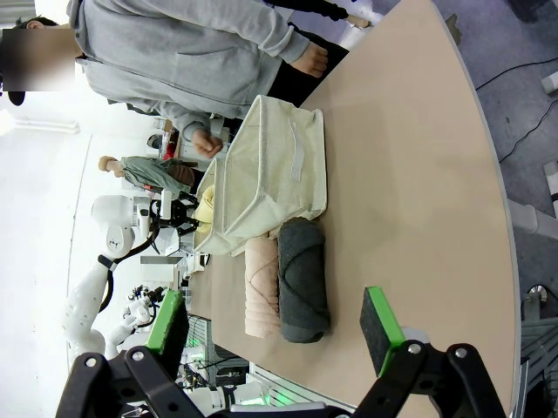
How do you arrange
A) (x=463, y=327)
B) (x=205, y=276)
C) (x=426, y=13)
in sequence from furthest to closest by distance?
(x=205, y=276)
(x=426, y=13)
(x=463, y=327)

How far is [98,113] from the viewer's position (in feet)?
14.722

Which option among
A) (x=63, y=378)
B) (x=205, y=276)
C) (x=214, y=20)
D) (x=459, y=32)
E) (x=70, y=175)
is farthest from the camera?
(x=70, y=175)

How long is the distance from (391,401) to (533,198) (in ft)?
3.889

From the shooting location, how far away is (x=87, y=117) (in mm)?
4499

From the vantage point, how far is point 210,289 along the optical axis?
7.244 feet

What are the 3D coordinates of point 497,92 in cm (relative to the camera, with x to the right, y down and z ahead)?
(90.1, -50.8, 102.1)

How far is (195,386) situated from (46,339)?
10.966 ft

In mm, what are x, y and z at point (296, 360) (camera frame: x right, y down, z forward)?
(34, 286, 582)

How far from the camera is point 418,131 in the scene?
1.215 feet

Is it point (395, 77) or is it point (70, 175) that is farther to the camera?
point (70, 175)

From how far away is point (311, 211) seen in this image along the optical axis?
552 mm

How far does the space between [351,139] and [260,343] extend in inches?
21.30

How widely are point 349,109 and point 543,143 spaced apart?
89.3cm

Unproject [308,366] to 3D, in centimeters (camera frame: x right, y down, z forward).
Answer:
(5.3, 28.1, 54.2)

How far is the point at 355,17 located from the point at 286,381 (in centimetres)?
238.6

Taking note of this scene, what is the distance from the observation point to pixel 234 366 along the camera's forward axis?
6.325 feet

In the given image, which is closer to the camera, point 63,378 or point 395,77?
point 395,77

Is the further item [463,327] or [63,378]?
[63,378]

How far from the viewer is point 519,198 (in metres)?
0.926

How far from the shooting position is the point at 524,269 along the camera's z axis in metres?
0.876

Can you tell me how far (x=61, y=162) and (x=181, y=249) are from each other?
3.889 m

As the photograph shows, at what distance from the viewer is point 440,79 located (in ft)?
1.109
